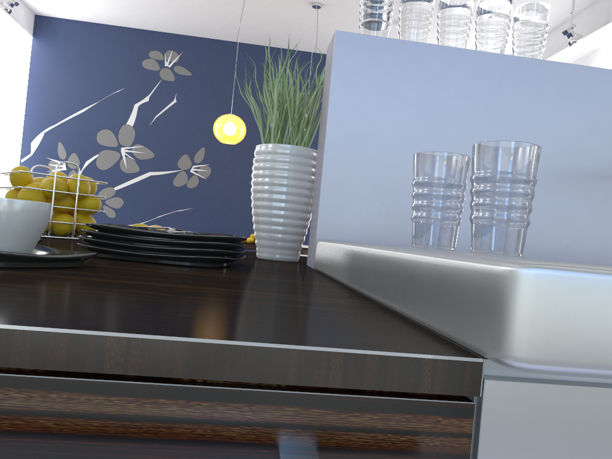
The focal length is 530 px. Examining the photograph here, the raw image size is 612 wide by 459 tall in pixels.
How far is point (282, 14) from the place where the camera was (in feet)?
20.5

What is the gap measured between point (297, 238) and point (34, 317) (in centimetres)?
87

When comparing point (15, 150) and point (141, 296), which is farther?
point (15, 150)

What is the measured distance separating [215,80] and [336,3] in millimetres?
2177

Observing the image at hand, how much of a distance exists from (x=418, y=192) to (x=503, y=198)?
0.13 metres

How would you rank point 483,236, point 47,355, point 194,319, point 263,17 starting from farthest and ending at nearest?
point 263,17
point 483,236
point 194,319
point 47,355

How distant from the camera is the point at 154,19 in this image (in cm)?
677

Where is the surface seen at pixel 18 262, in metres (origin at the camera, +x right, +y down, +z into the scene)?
(-0.27, 0.03, 0.50)

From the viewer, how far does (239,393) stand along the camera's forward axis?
27 cm

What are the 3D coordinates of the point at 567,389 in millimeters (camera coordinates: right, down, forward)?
(143, 88, 289)

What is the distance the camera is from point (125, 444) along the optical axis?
10.3 inches

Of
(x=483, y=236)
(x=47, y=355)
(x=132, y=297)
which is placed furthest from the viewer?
(x=483, y=236)

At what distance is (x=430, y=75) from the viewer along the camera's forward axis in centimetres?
101

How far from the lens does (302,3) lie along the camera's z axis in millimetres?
5916

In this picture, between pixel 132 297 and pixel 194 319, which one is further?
pixel 132 297

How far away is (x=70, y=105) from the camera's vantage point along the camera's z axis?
7.04m

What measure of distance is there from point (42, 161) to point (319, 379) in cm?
764

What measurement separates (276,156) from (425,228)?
1.71 ft

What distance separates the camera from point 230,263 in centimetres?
83

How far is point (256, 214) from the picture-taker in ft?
3.74

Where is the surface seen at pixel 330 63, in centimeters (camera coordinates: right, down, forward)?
(5, -32, 102)

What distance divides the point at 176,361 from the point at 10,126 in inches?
321
